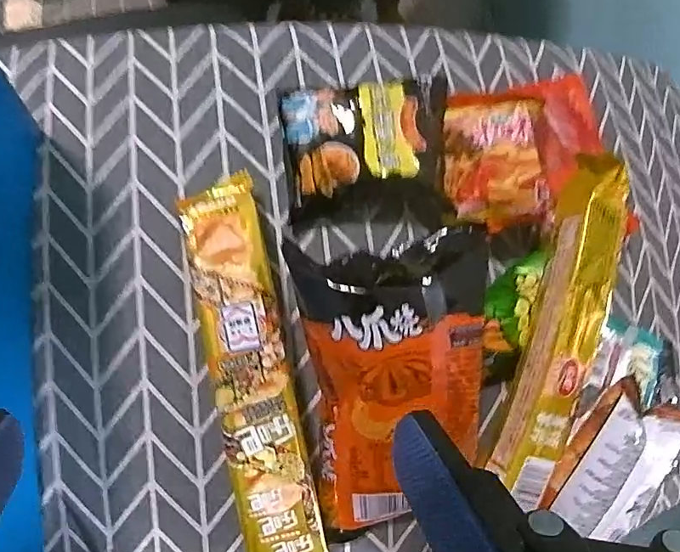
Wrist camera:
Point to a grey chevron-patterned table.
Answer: [121, 243]
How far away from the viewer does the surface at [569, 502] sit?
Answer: The depth is 23.4 cm.
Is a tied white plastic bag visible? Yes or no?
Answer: No
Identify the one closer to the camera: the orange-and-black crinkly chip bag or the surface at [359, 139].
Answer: Should be the orange-and-black crinkly chip bag.
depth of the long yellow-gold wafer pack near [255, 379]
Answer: Its depth is about 24.5 cm.
